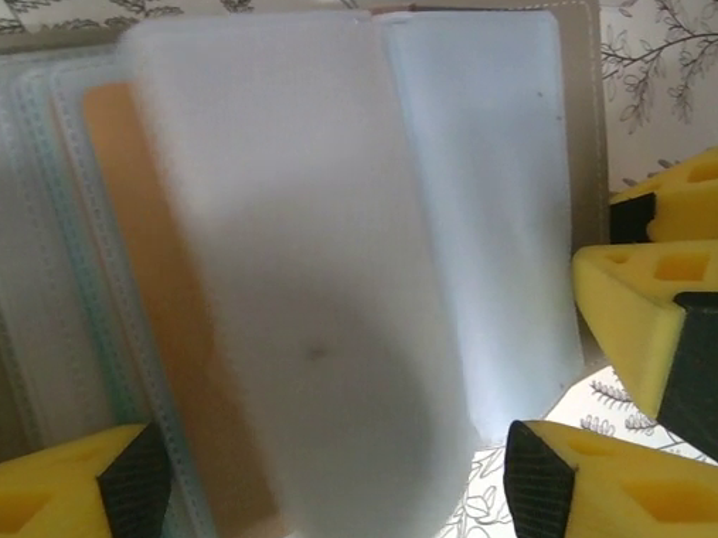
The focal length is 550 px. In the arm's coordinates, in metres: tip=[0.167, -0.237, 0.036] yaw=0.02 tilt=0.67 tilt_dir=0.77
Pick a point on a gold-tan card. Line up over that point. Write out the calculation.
Gold-tan card: at (200, 365)
Where the gripper would land: (313, 432)
Gap right in the image ≈ -0.020 m
Gap up in the image ≈ 0.013 m
Image right, in the arm's axes = (cos(yaw), sin(yaw)) = (cos(0.02), sin(0.02)) = (1.000, 0.020)
Image up, in the arm's axes = (-sin(yaw), cos(yaw)) = (-0.020, 1.000)
Move = gap right · image right + gap up · image up = -0.020 · (1.000, 0.020) + 0.013 · (-0.020, 1.000) = (-0.020, 0.013) m
New position = tip + move = (0.167, -0.237) + (-0.020, 0.013) = (0.147, -0.224) m
Distance to move = √((-0.020)² + 0.013²) = 0.024 m
Lined up to begin with (within 0.02 m)? 0.024 ≥ 0.02, so no
